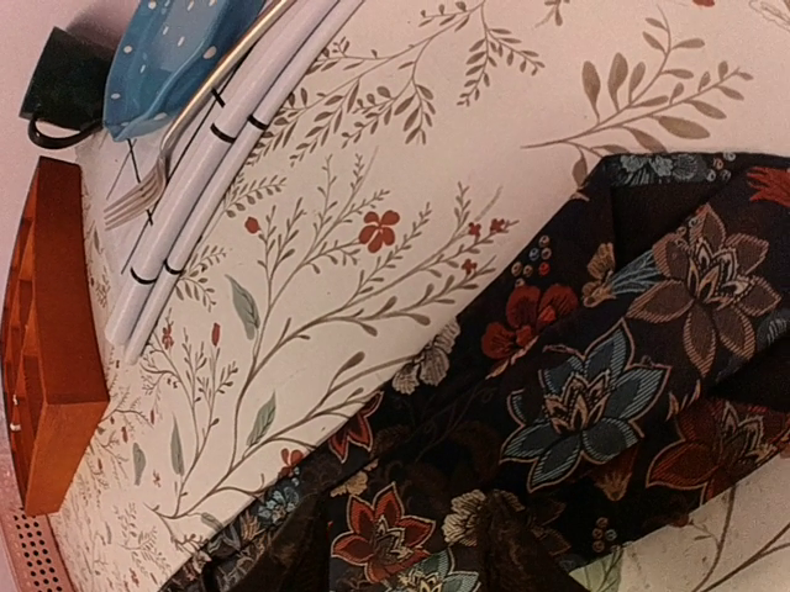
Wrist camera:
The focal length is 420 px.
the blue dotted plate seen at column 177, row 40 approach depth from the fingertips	206 mm.
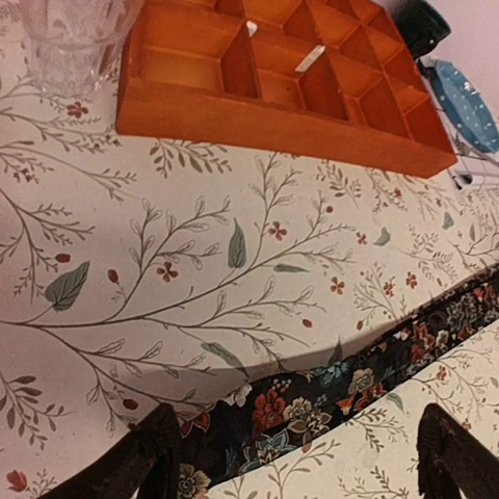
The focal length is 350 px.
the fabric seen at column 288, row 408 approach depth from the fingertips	77 mm.
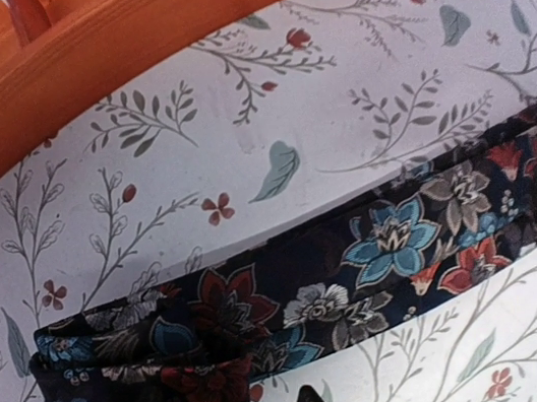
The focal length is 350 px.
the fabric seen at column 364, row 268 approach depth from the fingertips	36 mm.
